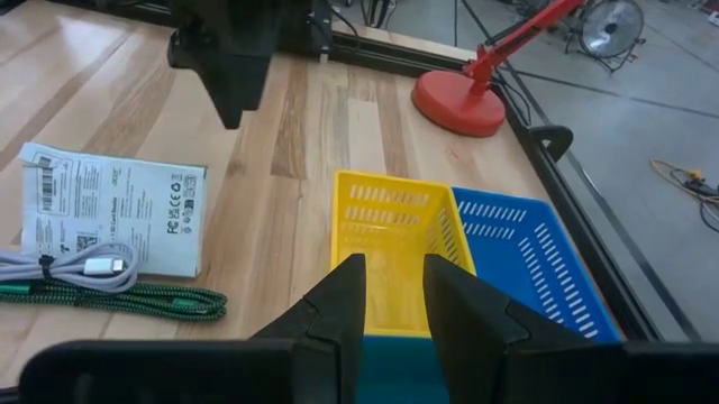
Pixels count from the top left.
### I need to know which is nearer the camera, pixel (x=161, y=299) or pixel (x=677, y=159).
pixel (x=161, y=299)

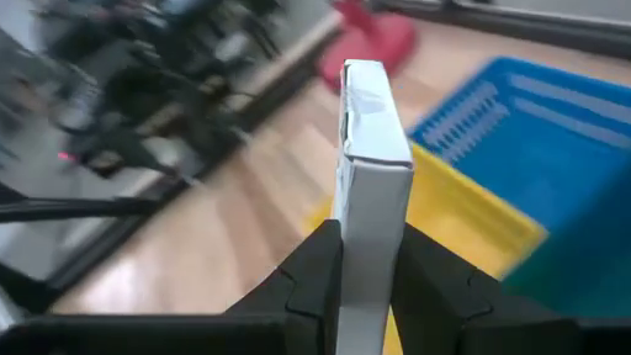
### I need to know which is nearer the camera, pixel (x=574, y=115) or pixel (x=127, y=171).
pixel (x=574, y=115)

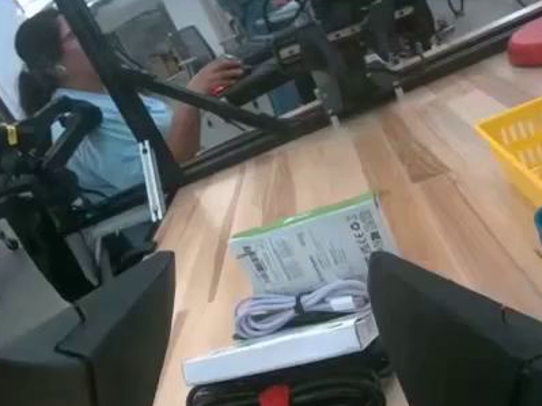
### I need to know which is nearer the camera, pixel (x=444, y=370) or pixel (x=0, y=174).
pixel (x=444, y=370)

